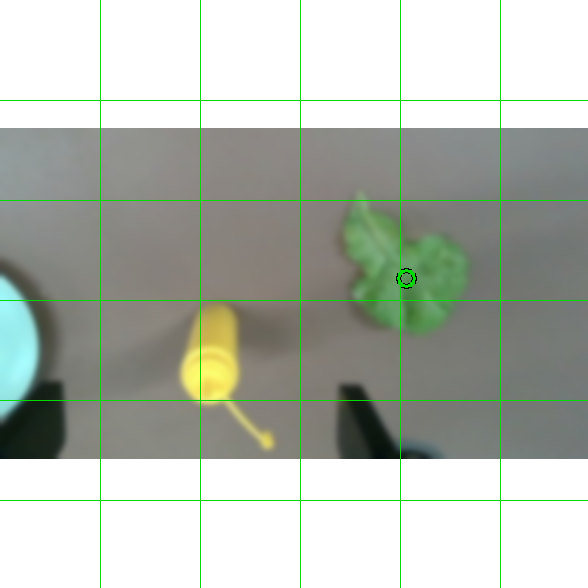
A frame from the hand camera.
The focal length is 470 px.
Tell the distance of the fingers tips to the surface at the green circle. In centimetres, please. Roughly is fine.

about 40 centimeters

